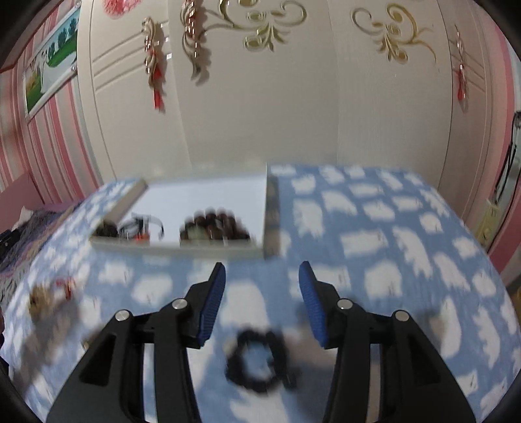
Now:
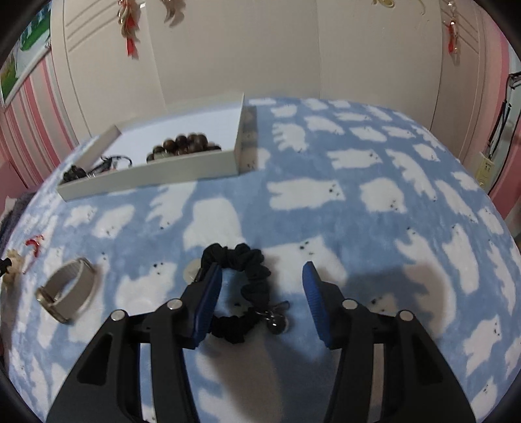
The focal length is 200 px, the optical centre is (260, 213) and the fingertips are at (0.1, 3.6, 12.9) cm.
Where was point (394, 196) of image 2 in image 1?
[393, 279]
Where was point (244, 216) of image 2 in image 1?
[269, 302]
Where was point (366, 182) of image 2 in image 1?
[371, 266]
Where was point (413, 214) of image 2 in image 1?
[408, 296]
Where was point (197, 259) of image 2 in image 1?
[233, 336]
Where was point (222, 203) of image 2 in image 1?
[251, 288]
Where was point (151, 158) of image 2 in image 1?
[185, 236]
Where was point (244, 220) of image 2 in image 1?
[269, 305]
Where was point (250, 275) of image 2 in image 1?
[273, 352]
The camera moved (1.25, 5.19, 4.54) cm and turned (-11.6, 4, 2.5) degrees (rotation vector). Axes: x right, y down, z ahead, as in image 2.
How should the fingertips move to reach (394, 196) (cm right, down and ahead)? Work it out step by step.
In image 1: (393, 279)
Lens distortion: too large to triangulate
Depth ≈ 17.7 cm
Right of the camera ≈ 14.1 cm
Down from the camera ≈ -1.8 cm
From the fingertips = (right, down, depth) − fingertips = (14.1, -1.8, 17.7) − (0.1, 3.6, 12.9) = (14.0, -5.4, 4.8) cm
Would closing now pinch that exact spot? no
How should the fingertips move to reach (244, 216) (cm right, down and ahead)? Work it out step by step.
In image 1: (269, 302)
Lens distortion: too large to triangulate
Depth ≈ 17.7 cm
Right of the camera = (x − centre x) × depth ÷ focal length = (244 − 260) × 17.7 ÷ 200 = -1.4 cm
Down from the camera = (y − centre y) × depth ÷ focal length = (216 − 213) × 17.7 ÷ 200 = 0.3 cm
From the fingertips = (right, down, depth) − fingertips = (-1.4, 0.3, 17.7) − (0.1, 3.6, 12.9) = (-1.5, -3.3, 4.8) cm
Would closing now pinch that exact spot? no
